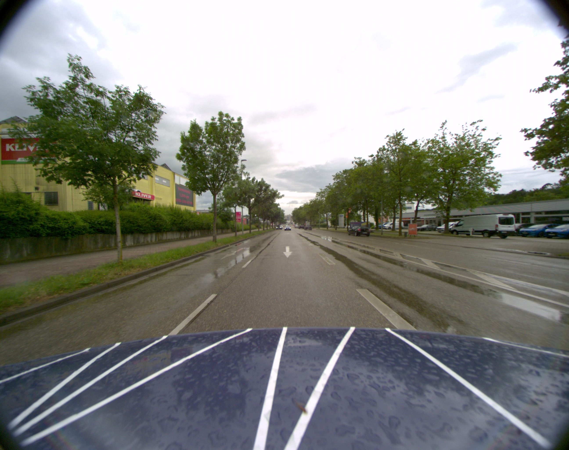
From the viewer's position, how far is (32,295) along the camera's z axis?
4.46m

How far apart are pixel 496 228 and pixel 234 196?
2791 centimetres

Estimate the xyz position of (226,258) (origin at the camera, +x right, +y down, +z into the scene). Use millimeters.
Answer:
(-3149, 1659, 10699)

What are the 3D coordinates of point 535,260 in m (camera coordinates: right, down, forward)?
(11.06, 1.48, 8.82)

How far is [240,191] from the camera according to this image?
21378 millimetres

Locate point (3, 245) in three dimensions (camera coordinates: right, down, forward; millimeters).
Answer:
(-11507, 761, 8154)

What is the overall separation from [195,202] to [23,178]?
27.2 m

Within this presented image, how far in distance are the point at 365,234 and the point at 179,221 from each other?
21527mm

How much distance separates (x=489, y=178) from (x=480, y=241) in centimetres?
885

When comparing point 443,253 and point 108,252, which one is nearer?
point 443,253

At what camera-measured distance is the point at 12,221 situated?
26.9 ft

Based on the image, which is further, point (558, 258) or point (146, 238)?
point (146, 238)

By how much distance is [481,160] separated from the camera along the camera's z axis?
19.7m

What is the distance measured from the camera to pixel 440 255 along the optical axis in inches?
401

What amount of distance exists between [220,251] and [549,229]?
33.3m

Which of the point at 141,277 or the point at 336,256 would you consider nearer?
the point at 141,277

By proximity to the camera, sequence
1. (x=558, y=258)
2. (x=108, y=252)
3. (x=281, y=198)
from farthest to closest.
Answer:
(x=281, y=198)
(x=108, y=252)
(x=558, y=258)

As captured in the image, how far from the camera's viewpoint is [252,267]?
26.4ft

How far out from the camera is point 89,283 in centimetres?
549

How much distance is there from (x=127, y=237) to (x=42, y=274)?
8035 millimetres

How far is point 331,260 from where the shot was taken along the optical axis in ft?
29.5

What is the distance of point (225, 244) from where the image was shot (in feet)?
54.2

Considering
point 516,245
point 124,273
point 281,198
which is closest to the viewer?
point 124,273
